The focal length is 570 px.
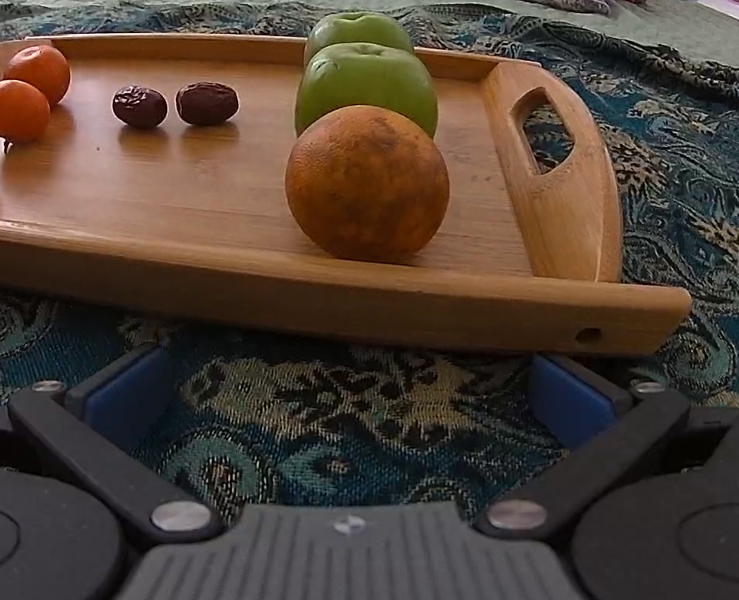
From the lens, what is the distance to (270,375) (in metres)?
0.157

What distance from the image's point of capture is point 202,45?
0.344m

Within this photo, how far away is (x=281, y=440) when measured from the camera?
14.0 cm

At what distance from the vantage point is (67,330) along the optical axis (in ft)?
0.528

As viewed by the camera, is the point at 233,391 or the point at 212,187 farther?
the point at 212,187

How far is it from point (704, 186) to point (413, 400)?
0.700 feet

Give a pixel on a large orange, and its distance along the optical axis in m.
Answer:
(367, 193), 0.158 m

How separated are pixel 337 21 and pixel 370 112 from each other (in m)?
0.111

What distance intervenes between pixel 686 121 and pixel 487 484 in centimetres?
33.2

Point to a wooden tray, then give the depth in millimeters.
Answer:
[203,261], 153 millimeters

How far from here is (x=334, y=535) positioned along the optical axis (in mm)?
58

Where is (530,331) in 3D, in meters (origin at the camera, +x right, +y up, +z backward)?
(0.045, -0.010, -0.158)

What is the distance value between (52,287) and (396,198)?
11.2cm

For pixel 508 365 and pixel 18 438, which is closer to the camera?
pixel 18 438

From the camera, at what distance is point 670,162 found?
0.280 metres

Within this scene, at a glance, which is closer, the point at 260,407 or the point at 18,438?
the point at 18,438

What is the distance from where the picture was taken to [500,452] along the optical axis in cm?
14.1

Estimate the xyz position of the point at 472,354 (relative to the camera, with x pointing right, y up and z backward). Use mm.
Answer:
(31, -17, -169)

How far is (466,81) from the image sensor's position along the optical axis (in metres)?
0.346
